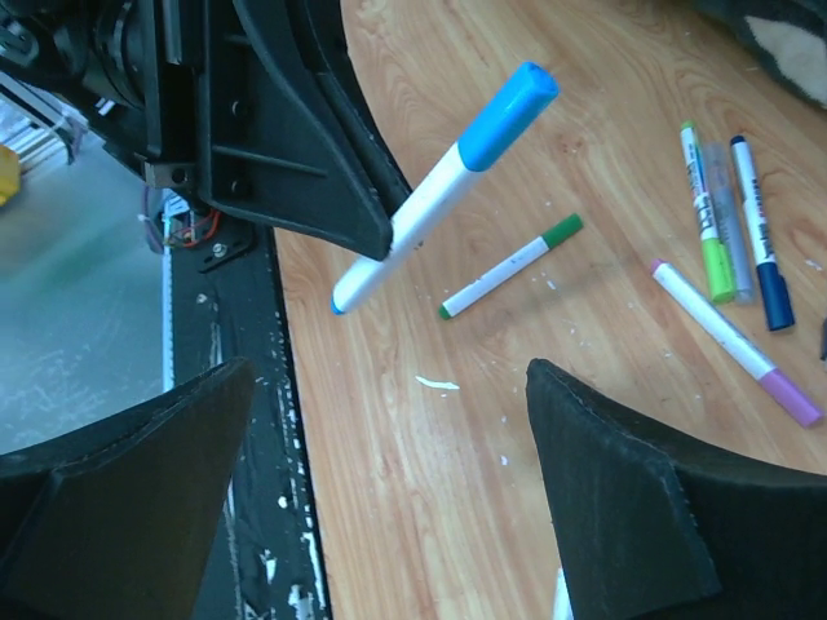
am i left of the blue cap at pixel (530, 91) yes
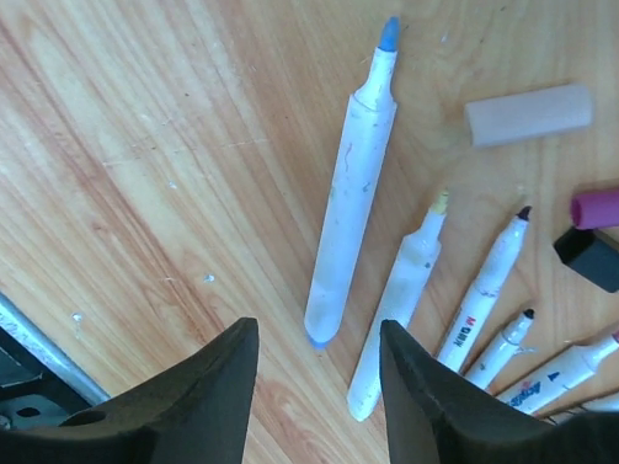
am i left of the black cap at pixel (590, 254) yes
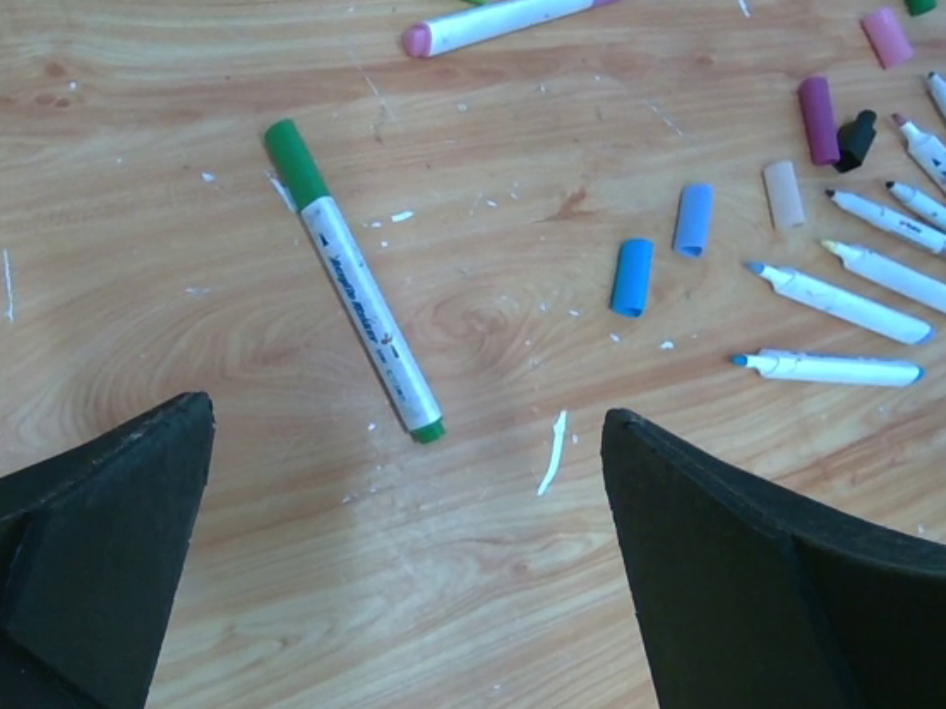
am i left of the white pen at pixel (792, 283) yes
